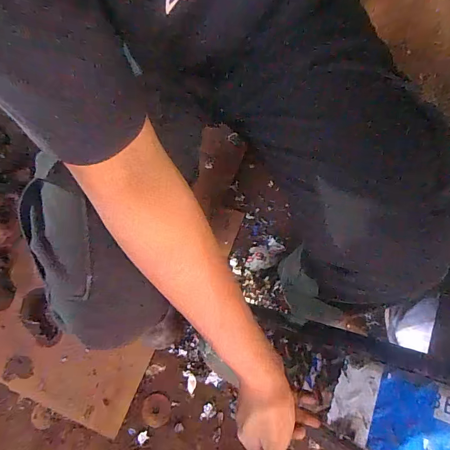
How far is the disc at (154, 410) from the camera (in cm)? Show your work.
Endpoints: (155, 392), (155, 428)
Actual size ≈ 8.1 cm
Size in pixels = 428 - 392 = 36 px
Focal length ≈ 340 px
Distance = focal length * actual size / size in pixels = 340 * 8.1 / 36 = 76.5 cm
